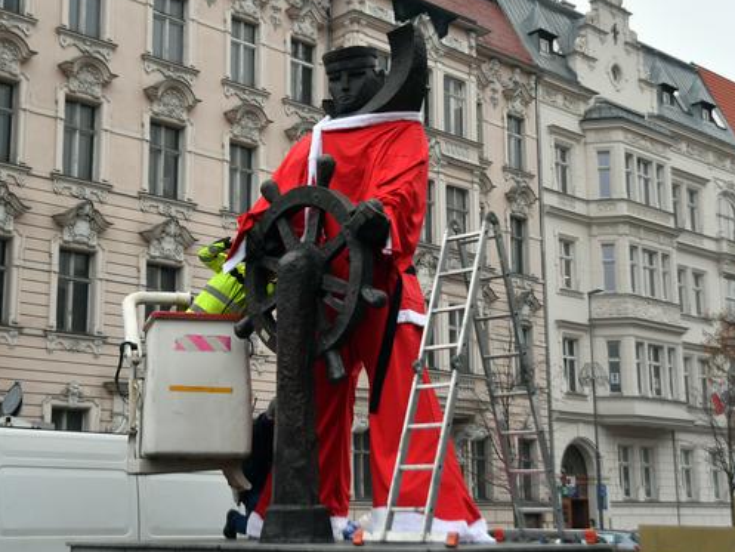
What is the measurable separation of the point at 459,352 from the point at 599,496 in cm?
2740

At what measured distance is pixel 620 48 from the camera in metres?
40.9

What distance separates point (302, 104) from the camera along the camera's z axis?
29.0 m

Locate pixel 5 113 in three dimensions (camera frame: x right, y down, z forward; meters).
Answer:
(-7.20, -3.23, 23.29)

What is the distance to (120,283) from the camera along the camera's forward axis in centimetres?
2442

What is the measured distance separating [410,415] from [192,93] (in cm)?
1993

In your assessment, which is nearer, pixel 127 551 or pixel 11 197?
pixel 127 551

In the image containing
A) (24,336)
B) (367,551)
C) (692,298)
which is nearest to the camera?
(367,551)

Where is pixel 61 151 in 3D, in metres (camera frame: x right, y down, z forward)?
(-6.22, -2.52, 23.85)

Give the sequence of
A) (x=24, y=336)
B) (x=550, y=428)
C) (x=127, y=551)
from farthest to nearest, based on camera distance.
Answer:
(x=550, y=428), (x=24, y=336), (x=127, y=551)

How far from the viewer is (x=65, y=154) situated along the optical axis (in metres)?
24.2

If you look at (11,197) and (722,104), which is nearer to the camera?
(11,197)

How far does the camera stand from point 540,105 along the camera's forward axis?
120 ft

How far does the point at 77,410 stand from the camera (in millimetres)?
23388

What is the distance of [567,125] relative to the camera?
37.6 metres

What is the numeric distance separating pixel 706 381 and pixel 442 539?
112ft

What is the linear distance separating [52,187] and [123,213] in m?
1.76

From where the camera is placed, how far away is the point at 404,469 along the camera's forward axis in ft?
24.9

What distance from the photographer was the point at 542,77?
36.7m

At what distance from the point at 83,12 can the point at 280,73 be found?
5492 millimetres

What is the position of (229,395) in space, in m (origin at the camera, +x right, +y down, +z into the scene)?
(-0.97, 0.84, 8.29)

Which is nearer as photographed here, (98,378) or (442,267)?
(442,267)

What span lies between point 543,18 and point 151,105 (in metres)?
17.6
